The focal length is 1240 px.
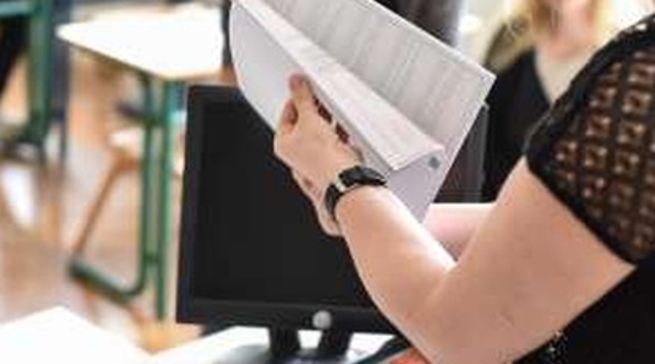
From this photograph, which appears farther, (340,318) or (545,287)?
(340,318)

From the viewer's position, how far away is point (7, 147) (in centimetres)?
464

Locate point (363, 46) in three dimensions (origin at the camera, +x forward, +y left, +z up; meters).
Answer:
(1.05, -0.03, 0.11)

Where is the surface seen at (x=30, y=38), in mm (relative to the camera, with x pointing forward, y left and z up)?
(4677, 1122, 542)

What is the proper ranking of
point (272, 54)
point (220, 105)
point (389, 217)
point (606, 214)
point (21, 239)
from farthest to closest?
point (21, 239)
point (220, 105)
point (272, 54)
point (389, 217)
point (606, 214)

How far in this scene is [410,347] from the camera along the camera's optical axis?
4.89 ft

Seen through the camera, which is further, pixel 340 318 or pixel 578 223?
pixel 340 318

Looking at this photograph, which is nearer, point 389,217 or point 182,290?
point 389,217

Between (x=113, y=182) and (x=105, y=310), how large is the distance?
18.6 inches

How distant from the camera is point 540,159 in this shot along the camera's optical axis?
794mm

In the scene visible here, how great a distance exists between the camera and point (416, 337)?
2.95 ft

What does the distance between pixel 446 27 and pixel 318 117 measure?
56.4 inches

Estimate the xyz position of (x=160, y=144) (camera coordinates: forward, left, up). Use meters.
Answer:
(3.41, 0.46, 0.10)

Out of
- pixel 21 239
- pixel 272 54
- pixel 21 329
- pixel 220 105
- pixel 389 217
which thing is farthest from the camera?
pixel 21 239

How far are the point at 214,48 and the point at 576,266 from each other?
287 cm

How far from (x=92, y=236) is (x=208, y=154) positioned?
258 centimetres

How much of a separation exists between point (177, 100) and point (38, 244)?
0.78 metres

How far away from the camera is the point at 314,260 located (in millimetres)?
1496

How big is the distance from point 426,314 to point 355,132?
0.58 feet

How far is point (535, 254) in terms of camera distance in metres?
0.79

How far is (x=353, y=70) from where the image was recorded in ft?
3.45

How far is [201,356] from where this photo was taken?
5.15ft

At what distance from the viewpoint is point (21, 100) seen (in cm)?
534
